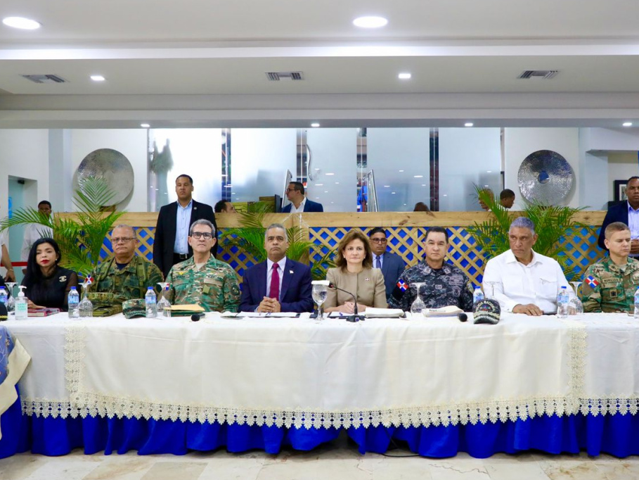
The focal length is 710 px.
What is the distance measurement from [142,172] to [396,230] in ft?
15.7

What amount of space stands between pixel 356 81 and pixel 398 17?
1.55m

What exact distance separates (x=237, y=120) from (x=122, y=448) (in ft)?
14.0

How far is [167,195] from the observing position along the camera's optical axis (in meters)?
9.92

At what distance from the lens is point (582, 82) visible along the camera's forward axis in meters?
6.10

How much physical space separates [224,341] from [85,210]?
4.42 meters

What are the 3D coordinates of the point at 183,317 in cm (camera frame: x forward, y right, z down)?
(341, -65, 37)

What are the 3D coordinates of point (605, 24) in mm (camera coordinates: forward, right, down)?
(4729, 1962, -1474)

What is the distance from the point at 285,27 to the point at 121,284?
2.11m

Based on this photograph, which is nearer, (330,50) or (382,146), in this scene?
(330,50)

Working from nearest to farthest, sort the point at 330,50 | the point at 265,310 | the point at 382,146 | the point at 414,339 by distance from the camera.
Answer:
1. the point at 414,339
2. the point at 265,310
3. the point at 330,50
4. the point at 382,146

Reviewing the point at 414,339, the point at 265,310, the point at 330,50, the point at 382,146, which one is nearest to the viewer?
the point at 414,339

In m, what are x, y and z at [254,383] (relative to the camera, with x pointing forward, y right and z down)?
(3.05, -0.28, 0.61)

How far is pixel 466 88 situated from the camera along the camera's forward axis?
6.38 m

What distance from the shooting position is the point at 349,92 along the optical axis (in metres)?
6.66

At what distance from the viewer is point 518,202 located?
9537 mm

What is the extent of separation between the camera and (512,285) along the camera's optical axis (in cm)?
390

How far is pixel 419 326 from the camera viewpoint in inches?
120

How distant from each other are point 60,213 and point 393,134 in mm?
4335

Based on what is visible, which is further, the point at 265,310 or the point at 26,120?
the point at 26,120

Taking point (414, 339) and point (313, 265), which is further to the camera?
point (313, 265)

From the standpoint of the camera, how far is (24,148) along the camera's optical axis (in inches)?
373

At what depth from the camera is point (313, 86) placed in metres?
6.35
